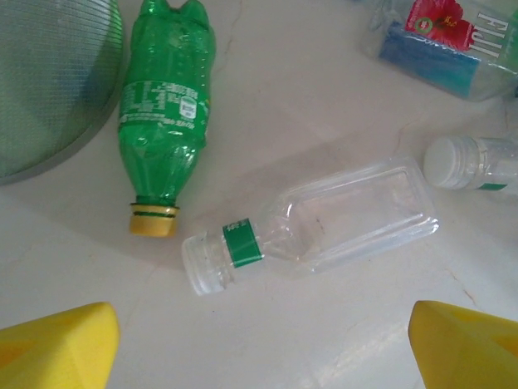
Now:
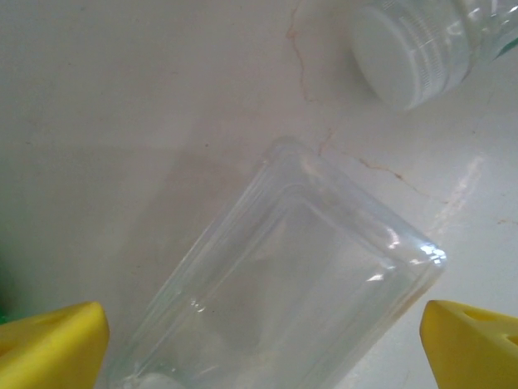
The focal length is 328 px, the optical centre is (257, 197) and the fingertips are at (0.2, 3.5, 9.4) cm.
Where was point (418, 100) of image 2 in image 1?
[444, 185]
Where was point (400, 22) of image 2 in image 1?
[456, 151]
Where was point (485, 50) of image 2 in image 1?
[477, 181]
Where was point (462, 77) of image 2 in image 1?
[465, 187]
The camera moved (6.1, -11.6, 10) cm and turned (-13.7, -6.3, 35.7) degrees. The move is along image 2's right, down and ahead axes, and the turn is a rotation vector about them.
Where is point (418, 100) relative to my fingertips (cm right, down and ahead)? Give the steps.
In image 1: (444, 185)
Lens distortion: small
With the camera's turn undone = (444, 185) rotated by (13.7, 6.3, -35.7) degrees = (436, -33)
Parallax in y = -33 - 100 = -133 px
Pixels from centre = -33 - 197 = -230 px
Depth = (focal length * move down - pixels from centre * move ahead) / parallax = (328 * (-11.6) - (-230) * 10) / (-133) = (-3804.8 - (-2300)) / (-133) = -1504.8 / (-133) = 11.3 cm
Right of the camera = (x - centre x) * depth / focal length = (418 - 257) * 11.3 / 328 = 5.5 cm
Down from the camera = (y - centre y) * depth / focal length = (100 - 197) * 11.3 / 328 = -3.3 cm
From the fingertips = (right, down, depth) - fingertips = (5.5, -3.3, 11.3) - (0.2, 3.5, 9.4) = (5.3, -6.8, 1.9) cm
Between the fingers? no
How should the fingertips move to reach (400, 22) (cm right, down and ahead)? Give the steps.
In image 1: (456, 151)
Lens distortion: small
With the camera's turn undone = (456, 151) rotated by (13.7, 6.3, -35.7) degrees = (429, -81)
Parallax in y = -81 - 22 = -103 px
Pixels from centre = -81 - 197 = -278 px
Depth = (focal length * move down - pixels from centre * move ahead) / parallax = (328 * (-11.6) - (-278) * 10) / (-103) = (-3804.8 - (-2780)) / (-103) = -1024.8 / (-103) = 9.9 cm
Right of the camera = (x - centre x) * depth / focal length = (400 - 257) * 9.9 / 328 = 4.3 cm
Down from the camera = (y - centre y) * depth / focal length = (22 - 197) * 9.9 / 328 = -5.3 cm
From the fingertips = (right, down, depth) - fingertips = (4.3, -5.3, 9.9) - (0.2, 3.5, 9.4) = (4.1, -8.8, 0.5) cm
Between the fingers? no
